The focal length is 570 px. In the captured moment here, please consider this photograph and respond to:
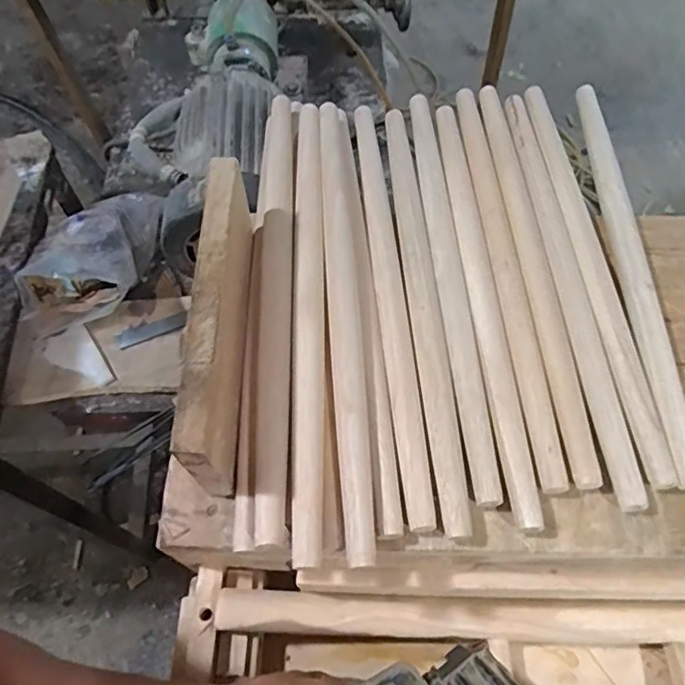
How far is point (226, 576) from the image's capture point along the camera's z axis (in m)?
0.484

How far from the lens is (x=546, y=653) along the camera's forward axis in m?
0.498

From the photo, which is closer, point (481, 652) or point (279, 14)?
point (481, 652)

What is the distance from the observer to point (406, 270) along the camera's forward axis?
48.0 centimetres

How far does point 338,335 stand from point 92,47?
2.378 meters

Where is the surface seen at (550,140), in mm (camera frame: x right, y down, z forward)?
(207, -201, 569)

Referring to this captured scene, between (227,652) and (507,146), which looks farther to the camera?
(507,146)

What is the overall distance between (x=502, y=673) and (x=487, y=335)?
26.6 centimetres

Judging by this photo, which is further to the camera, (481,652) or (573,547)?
(481,652)

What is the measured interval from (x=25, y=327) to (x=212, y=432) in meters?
0.555

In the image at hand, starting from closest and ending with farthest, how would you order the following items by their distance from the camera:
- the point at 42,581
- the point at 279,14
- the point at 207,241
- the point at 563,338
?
the point at 207,241, the point at 563,338, the point at 279,14, the point at 42,581

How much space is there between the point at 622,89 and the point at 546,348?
6.899ft

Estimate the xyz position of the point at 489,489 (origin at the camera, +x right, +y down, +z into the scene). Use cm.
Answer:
(10.2, 10.2, 39.7)

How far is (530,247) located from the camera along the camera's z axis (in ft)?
1.628

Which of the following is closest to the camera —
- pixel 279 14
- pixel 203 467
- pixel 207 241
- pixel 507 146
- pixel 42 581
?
pixel 203 467

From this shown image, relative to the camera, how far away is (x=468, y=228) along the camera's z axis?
0.507 meters

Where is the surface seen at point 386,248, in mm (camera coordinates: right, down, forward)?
(38, -81, 492)

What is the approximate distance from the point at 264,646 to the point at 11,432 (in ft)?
3.974

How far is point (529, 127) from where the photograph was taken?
0.571 metres

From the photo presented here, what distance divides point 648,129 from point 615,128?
105mm

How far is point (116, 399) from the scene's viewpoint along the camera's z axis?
0.777 meters

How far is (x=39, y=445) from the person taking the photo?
1.406m

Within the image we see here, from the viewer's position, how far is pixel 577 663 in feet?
1.622
